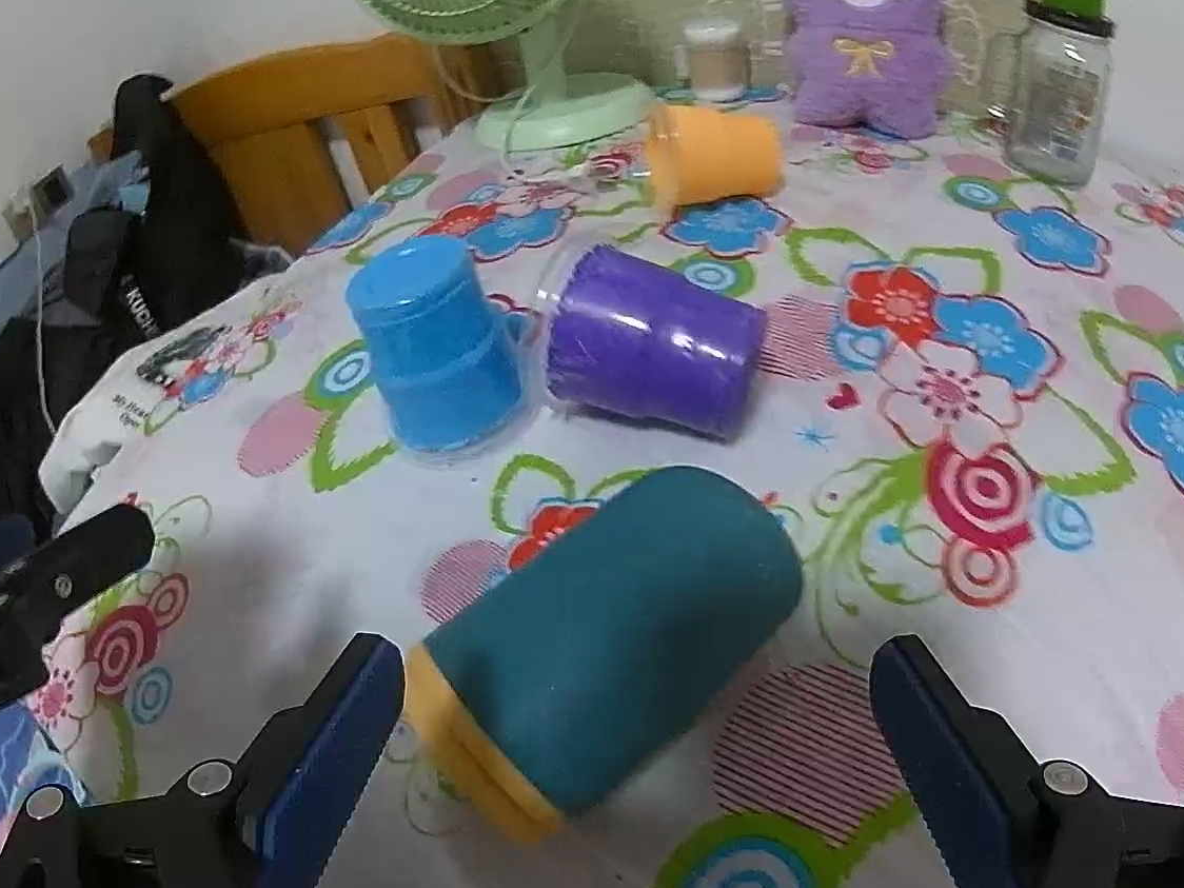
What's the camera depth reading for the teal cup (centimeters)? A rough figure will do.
The depth is 16 centimetres.
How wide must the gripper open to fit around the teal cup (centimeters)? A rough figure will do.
Something like 6 centimetres.
